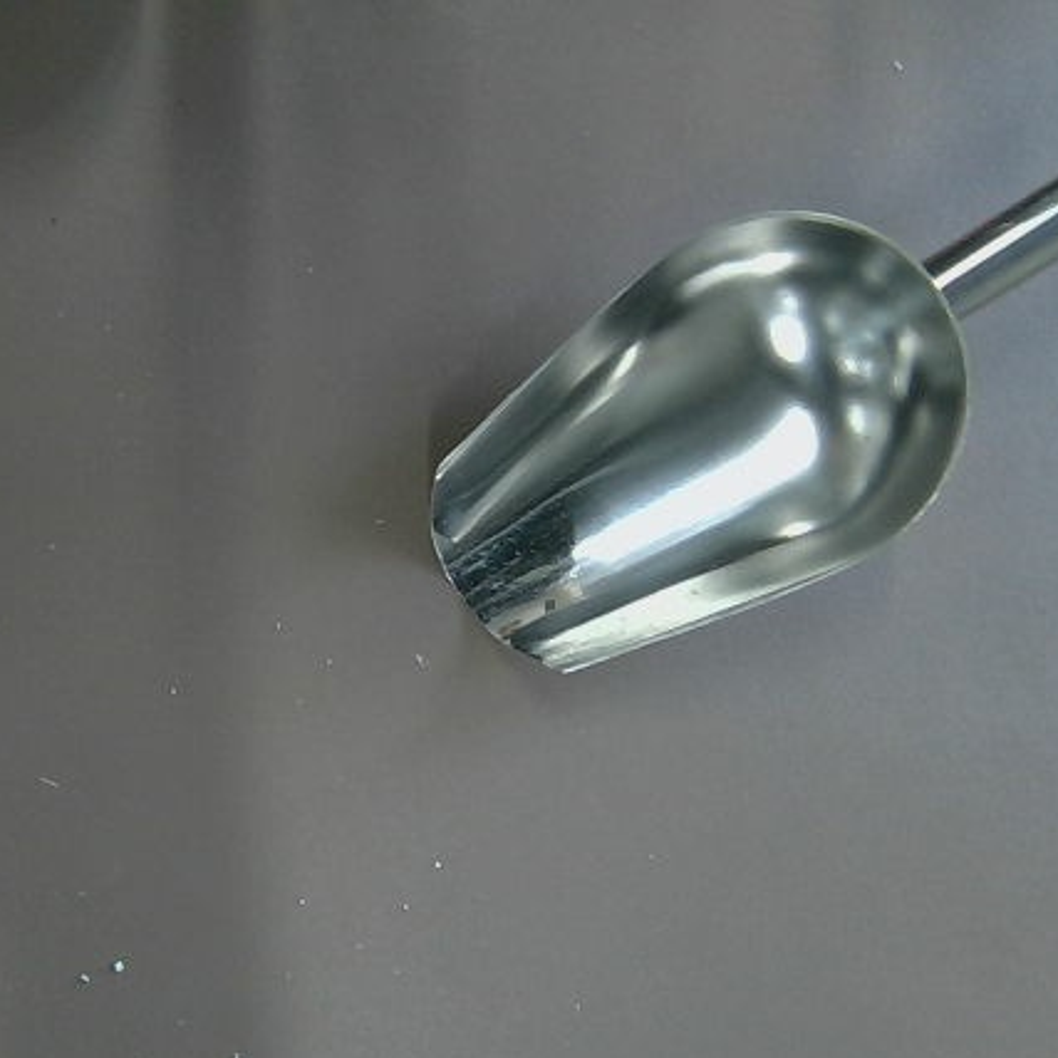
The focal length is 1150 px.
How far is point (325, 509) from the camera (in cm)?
34.3
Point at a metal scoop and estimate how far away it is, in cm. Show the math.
Pixel: (697, 447)
Edges: (729, 226), (914, 516)
Size in pixels = √((914 − 729)² + (516 − 226)²) = 344 px
Physical size ≈ 9.2 cm
Depth = focal length × physical size ÷ size in pixels = 1150 × 9.2 ÷ 344 = 30.8 cm
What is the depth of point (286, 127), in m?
0.338
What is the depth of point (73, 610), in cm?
34.5
